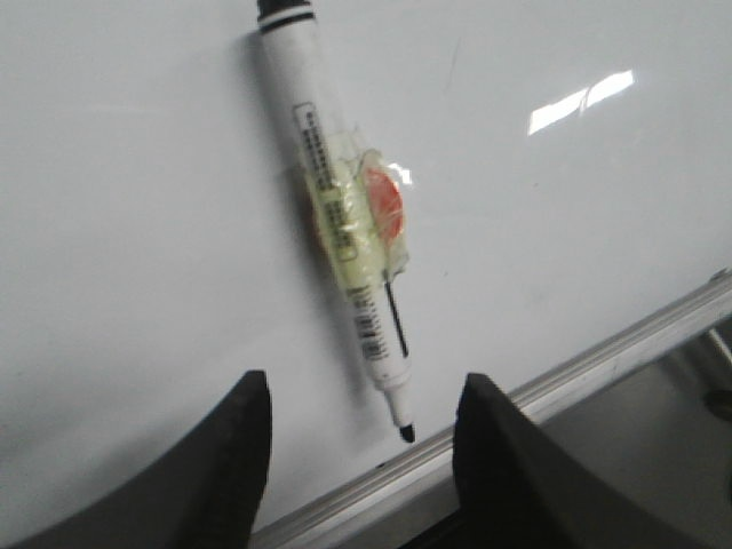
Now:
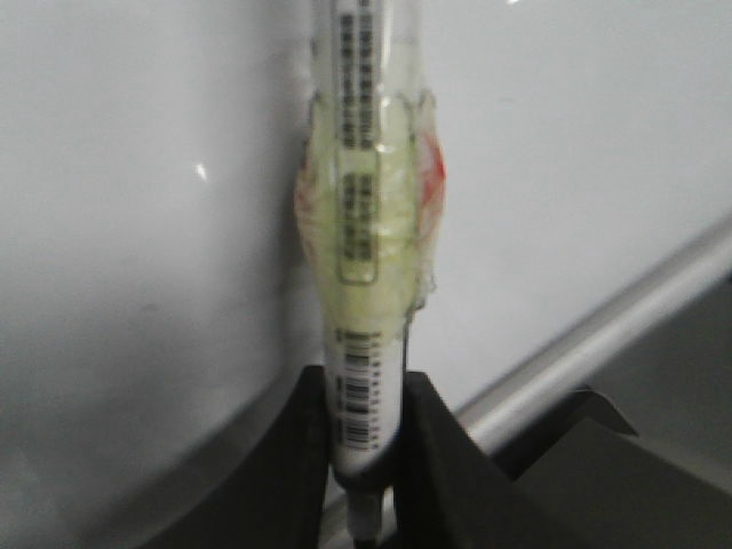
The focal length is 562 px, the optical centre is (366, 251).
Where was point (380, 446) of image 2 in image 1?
moved
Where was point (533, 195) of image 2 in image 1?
[573, 257]
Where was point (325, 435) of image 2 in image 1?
on the gripper
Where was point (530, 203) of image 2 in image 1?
[570, 262]
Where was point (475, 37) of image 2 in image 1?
[547, 153]
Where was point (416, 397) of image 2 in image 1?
on the gripper
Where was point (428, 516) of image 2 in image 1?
on the gripper
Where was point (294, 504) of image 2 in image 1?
on the gripper
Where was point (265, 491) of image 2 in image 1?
on the gripper
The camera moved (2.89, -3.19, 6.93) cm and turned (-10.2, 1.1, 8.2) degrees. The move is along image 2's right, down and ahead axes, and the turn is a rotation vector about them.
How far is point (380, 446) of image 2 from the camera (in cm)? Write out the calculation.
Match in image 1: it moved, so can't triangulate
Depth ≈ 9.6 cm
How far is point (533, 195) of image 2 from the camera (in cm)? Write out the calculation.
Match in image 1: (573, 257)
Lens distortion: small
Corrected for the turn = (573, 257) rotated by (10.2, -1.1, -8.2) degrees = (556, 127)
Shift in y = 127 - 195 = -68 px
Pixels from centre = 127 - 251 = -124 px
Depth = (focal length * move down - pixels from centre * move ahead) / shift = (562 * (-3.19) - (-124) * 6.93) / (-68) = (-1792.78 - (-859.32)) / (-68) = -933.46 / (-68) = 13.7 cm
